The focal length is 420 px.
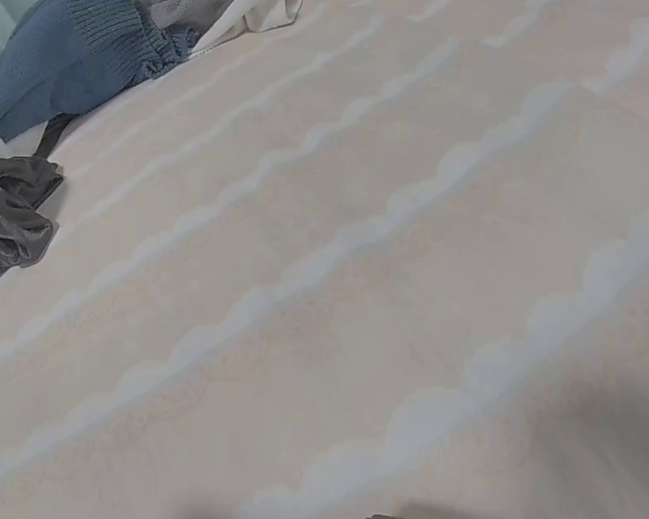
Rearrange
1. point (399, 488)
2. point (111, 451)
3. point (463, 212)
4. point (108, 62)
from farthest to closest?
point (108, 62), point (463, 212), point (111, 451), point (399, 488)

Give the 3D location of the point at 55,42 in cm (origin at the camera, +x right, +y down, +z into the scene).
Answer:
(-22.3, -20.9, 31.0)

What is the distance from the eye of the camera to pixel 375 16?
32.4cm

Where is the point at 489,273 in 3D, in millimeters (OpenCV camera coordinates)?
(59, 4, 156)

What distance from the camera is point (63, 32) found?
12.24 inches

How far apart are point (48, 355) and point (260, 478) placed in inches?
5.40

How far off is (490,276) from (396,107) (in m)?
0.12

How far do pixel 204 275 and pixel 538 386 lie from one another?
0.461 ft

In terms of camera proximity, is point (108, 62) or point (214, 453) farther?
point (108, 62)

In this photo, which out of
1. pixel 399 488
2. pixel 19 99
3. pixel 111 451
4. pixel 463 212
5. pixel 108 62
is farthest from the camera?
pixel 108 62

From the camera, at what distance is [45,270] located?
22.9cm

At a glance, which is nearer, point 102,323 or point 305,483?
point 305,483

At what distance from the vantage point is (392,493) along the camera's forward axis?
0.378 ft

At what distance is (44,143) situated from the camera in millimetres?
365

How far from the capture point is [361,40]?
0.30m

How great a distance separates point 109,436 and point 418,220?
0.505ft

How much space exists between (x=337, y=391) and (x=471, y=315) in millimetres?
52

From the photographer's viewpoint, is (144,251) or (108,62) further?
(108,62)

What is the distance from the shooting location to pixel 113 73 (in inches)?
14.62

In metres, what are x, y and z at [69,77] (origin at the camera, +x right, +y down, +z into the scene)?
(-0.225, -0.184, 0.337)

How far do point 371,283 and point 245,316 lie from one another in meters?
0.05

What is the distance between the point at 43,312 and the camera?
0.20m

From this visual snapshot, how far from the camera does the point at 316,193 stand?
0.680 ft
